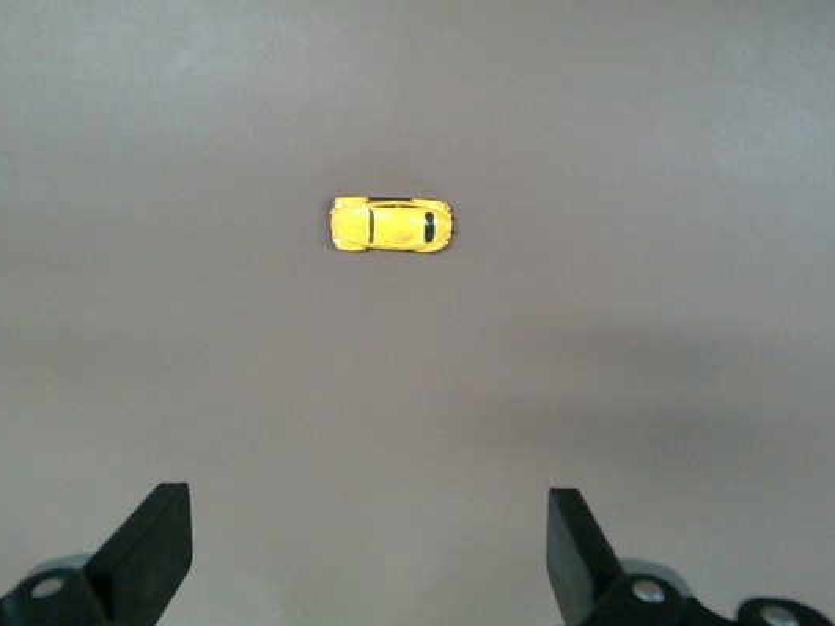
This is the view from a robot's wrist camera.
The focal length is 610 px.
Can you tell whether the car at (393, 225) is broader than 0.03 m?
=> yep
